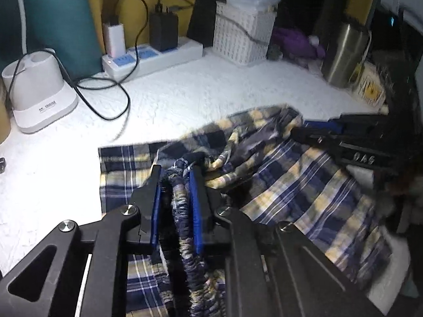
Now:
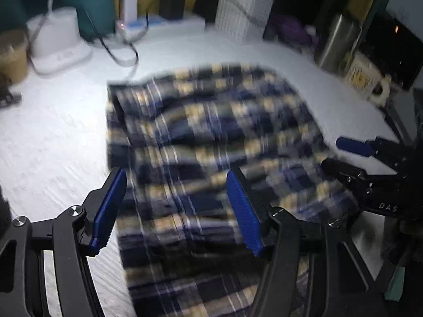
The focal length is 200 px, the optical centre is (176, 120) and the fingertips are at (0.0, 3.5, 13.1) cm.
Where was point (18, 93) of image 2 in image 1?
[1, 156]
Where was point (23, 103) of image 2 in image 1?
[7, 167]
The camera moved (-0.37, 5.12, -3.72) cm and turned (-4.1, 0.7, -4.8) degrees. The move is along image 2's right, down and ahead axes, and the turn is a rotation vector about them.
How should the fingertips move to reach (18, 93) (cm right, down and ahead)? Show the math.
Same point in image 1: (1, 156)
Lens distortion: too large to triangulate
Depth by eye ≈ 21.6 cm
Right of the camera ≈ -22.5 cm
Down from the camera ≈ -3.8 cm
From the fingertips = (right, down, depth) − fingertips = (-22.5, -3.8, 21.6) − (0.0, 3.5, 13.1) = (-22.5, -7.3, 8.5) cm
Would the fingertips close on that exact spot? no
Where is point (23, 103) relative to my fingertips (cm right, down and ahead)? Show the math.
Same point in image 1: (7, 167)
Lens distortion: too large to triangulate
Depth by eye ≈ 21.5 cm
Right of the camera ≈ -21.2 cm
Down from the camera ≈ -2.4 cm
From the fingertips = (right, down, depth) − fingertips = (-21.2, -2.4, 21.5) − (0.0, 3.5, 13.1) = (-21.2, -5.9, 8.4) cm
Would the fingertips close on that exact spot? no
